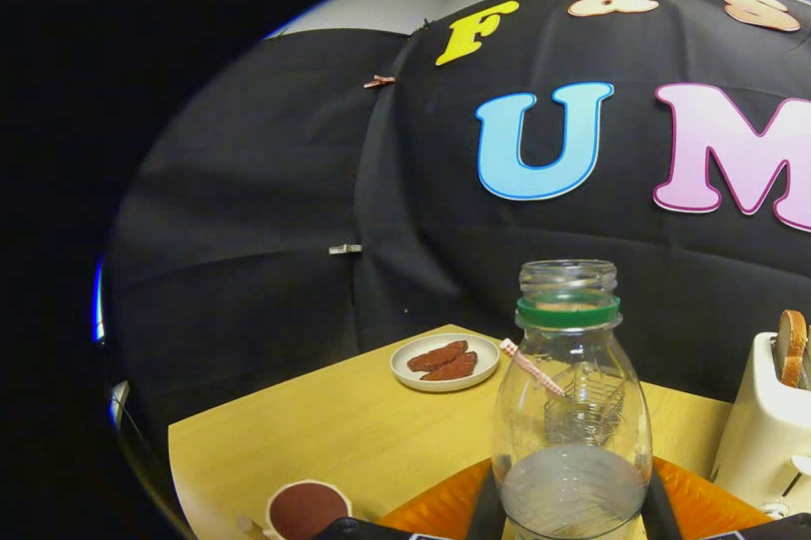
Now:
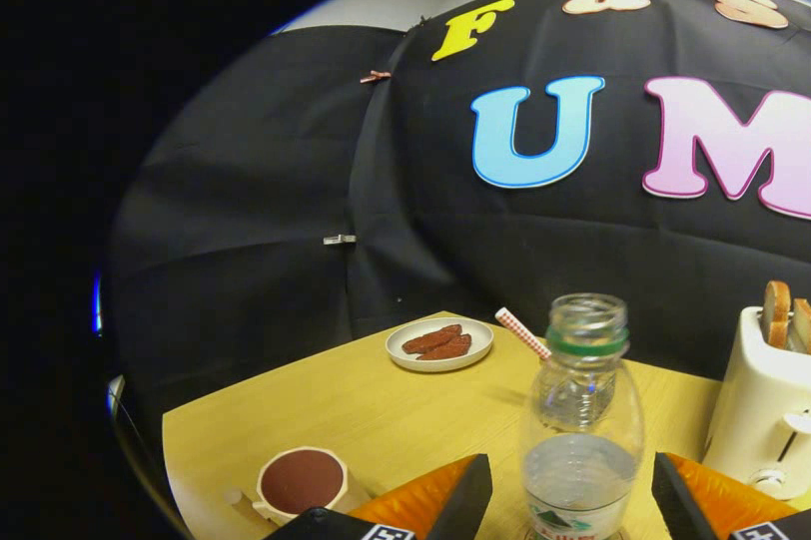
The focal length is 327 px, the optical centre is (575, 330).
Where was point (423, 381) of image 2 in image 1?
[428, 401]
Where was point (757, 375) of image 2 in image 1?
[768, 416]
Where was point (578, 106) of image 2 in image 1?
[587, 114]
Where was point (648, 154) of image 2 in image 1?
[660, 165]
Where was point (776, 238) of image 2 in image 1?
[791, 255]
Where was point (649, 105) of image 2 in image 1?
[660, 113]
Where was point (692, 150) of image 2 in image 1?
[705, 161]
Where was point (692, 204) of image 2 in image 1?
[705, 219]
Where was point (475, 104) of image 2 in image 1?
[480, 111]
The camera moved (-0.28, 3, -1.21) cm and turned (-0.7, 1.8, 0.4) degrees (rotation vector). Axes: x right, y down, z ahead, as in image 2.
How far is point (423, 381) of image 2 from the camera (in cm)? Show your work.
Same point in image 1: (428, 401)
Lens distortion: too large to triangulate
Estimated depth ~ 46.8 cm
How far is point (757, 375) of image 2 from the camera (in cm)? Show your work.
Same point in image 1: (768, 416)
Lens distortion: too large to triangulate
Estimated depth ~ 21.5 cm
